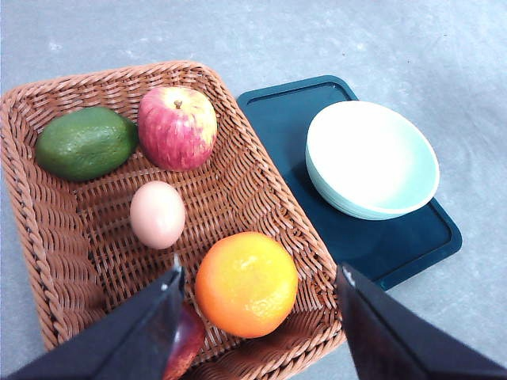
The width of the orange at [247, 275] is 74 mm.
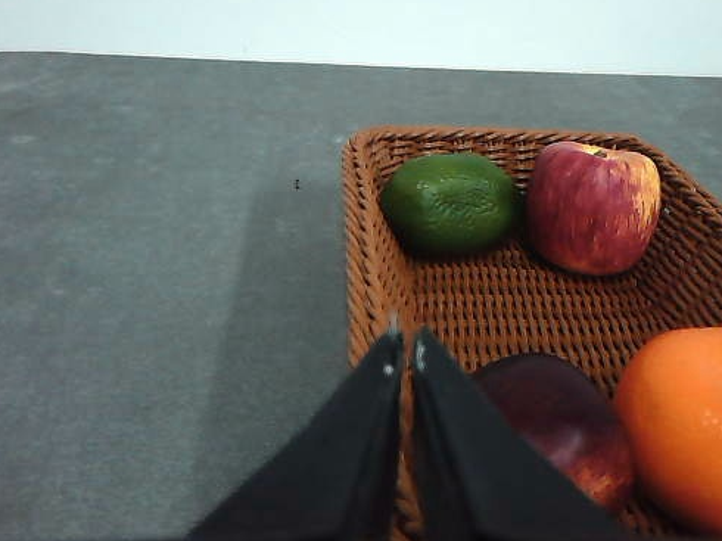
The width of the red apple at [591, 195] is 67 mm.
